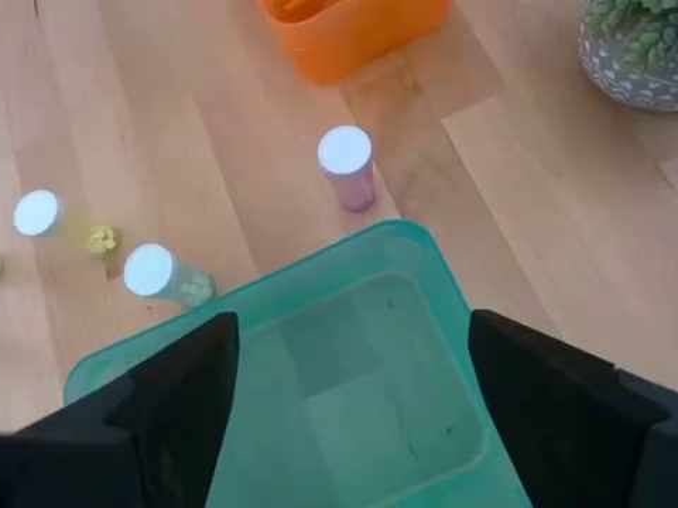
Right now, the teal bin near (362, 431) is 0.160 metres from the gripper tips.
Right now, the white-topped bottle near (164, 280) is 0.141 metres from the gripper tips.
Right now, the small pink bottle near (346, 147) is 0.136 metres from the gripper tips.
